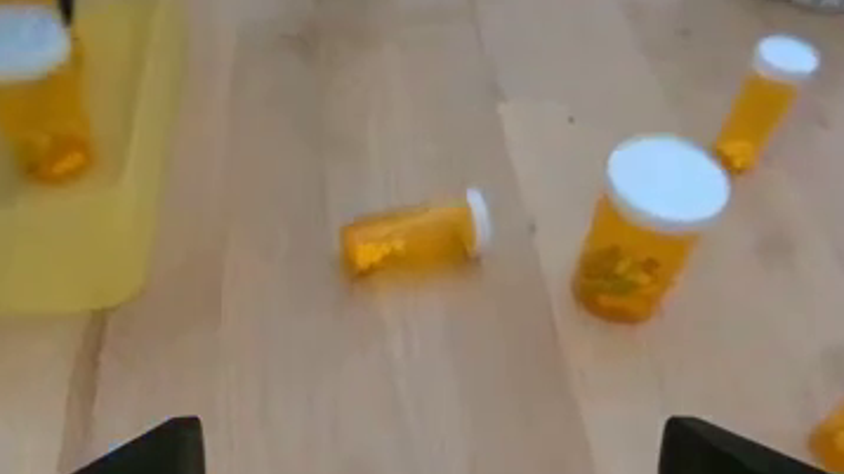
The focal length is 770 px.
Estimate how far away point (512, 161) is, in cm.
37.9
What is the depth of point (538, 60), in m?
0.431
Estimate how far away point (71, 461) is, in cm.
27.6
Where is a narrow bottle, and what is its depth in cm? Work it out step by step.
Pixel: (430, 237)
Edge pixels: (342, 257), (489, 220)
Size in pixels = sqrt((489 - 342)**2 + (257 - 220)**2) = 152 px
Real size ~ 6.4 cm
Distance from the camera = focal length * real size / size in pixels = 770 * 6.4 / 152 = 32.4 cm
